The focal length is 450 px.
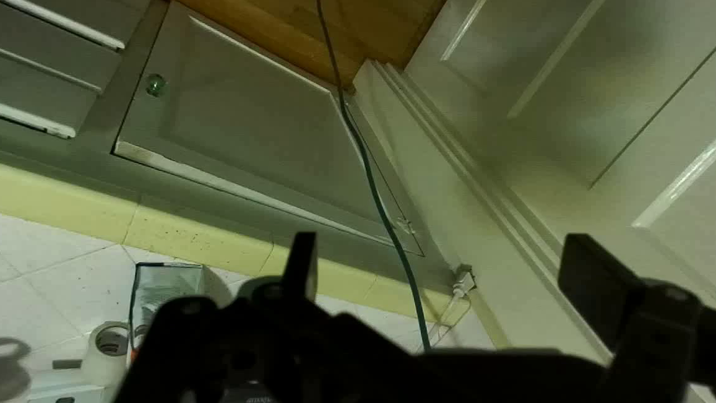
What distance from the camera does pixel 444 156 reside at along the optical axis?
0.941 m

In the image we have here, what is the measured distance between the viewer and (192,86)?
0.819 m

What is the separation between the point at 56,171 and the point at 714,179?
28.93 inches

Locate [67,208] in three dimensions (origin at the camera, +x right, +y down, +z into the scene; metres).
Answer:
(-0.293, 0.007, 0.453)

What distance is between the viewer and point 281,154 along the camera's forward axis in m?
0.792

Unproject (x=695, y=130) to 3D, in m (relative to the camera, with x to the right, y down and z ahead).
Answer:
(0.430, -0.090, 0.586)

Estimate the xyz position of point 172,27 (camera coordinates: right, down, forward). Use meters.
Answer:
(-0.419, -0.393, 1.020)

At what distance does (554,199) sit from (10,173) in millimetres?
713

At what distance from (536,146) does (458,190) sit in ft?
0.515

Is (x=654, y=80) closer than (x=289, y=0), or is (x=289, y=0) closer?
(x=654, y=80)

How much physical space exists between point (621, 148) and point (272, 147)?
1.796ft

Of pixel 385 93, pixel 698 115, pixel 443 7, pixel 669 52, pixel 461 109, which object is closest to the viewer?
pixel 698 115

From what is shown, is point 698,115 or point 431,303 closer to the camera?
point 698,115

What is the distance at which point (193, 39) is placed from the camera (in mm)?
1050

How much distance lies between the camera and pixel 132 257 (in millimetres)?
506

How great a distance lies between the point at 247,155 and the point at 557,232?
0.496 m

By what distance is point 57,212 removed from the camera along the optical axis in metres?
0.453

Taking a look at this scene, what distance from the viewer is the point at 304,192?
71.8 centimetres

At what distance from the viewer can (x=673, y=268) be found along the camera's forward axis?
55.2cm

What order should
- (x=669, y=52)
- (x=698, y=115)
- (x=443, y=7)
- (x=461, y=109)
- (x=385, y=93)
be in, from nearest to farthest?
(x=698, y=115) < (x=669, y=52) < (x=461, y=109) < (x=385, y=93) < (x=443, y=7)

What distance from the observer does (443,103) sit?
3.774 ft

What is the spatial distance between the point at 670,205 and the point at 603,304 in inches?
21.91

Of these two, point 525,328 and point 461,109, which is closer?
point 525,328
